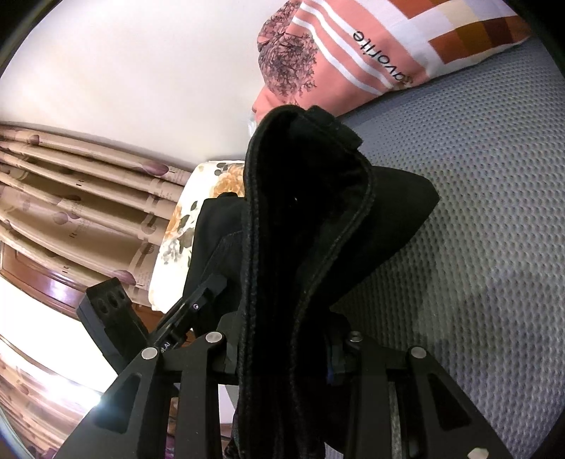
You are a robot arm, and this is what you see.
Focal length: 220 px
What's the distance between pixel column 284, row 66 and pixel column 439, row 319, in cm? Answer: Roughly 29.8cm.
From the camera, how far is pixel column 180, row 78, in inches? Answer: 16.7in.
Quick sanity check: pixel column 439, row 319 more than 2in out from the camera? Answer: Yes.
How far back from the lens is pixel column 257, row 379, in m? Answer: About 0.065m.
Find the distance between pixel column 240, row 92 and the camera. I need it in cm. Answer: 48.9cm from the camera.
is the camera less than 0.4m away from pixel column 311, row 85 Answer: Yes.
